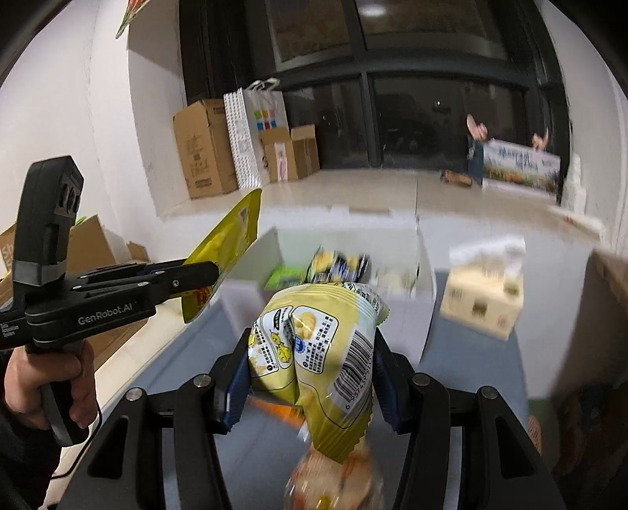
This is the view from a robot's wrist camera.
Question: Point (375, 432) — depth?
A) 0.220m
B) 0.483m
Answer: A)

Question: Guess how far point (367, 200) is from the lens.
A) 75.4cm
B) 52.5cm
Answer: B)

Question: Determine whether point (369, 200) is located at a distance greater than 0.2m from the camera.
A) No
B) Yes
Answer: B)

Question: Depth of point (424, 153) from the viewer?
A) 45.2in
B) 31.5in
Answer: B)

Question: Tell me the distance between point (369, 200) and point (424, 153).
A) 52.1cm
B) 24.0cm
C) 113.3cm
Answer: A)

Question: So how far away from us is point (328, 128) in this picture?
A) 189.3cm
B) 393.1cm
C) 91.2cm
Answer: C)

